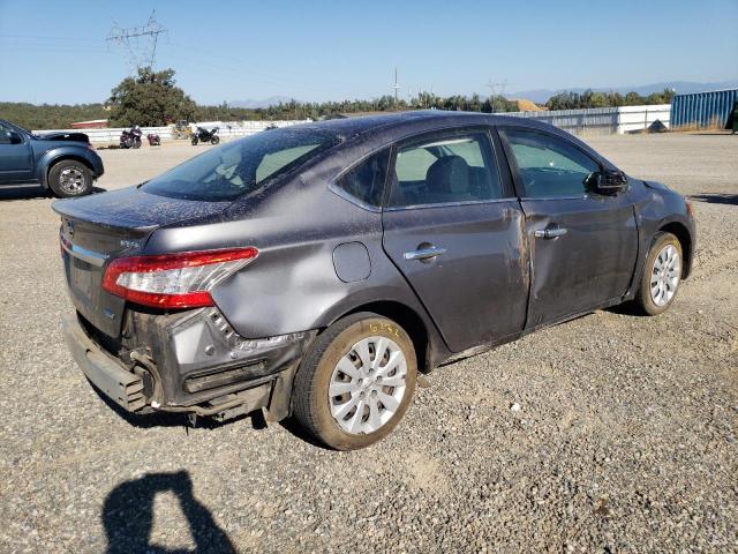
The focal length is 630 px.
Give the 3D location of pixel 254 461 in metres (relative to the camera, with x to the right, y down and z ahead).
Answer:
(-0.60, 0.95, 3.27)

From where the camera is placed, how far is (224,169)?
12.0 ft

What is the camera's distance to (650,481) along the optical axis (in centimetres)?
297

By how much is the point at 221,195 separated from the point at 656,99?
5454 cm

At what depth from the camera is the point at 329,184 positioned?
3.21m

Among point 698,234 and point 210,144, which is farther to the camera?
point 210,144

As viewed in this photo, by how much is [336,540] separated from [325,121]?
2581 millimetres

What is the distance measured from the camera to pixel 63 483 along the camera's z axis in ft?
10.1

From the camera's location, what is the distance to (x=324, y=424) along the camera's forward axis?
3.14 m

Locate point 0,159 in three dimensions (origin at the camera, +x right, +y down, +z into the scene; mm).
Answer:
(-7354, -2336, 12578)

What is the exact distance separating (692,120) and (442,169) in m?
40.5

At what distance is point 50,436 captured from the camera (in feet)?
11.5

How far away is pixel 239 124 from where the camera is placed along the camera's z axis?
49750 mm

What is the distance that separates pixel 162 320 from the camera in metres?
2.80

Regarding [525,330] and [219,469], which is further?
[525,330]

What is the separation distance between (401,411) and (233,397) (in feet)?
3.21

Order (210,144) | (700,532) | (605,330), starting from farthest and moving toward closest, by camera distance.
(210,144), (605,330), (700,532)

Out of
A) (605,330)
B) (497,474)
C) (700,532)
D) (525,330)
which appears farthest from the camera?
(605,330)

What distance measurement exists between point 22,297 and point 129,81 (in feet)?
213

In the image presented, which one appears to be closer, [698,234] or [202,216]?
[202,216]

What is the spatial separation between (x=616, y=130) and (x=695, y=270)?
35289mm

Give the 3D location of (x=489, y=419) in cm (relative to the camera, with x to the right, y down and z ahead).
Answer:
(69, 82, 362)

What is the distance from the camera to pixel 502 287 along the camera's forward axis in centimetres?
376
